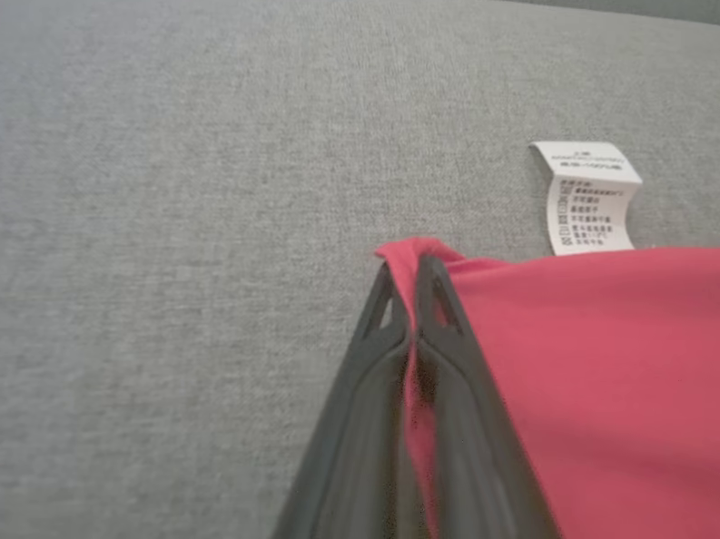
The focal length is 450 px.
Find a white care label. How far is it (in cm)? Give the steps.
Position in the image: (595, 186)
Endpoints: (548, 198), (635, 190)
Apparent span = √((635 − 548)² + (198 − 190)²) = 87 px
Physical span ≈ 2.7 cm
Distance from the camera = focal length × physical span ÷ apparent span = 450 × 2.7 ÷ 87 = 14.0 cm
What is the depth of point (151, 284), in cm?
10.8
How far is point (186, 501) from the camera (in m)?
0.084
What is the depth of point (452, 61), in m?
0.179
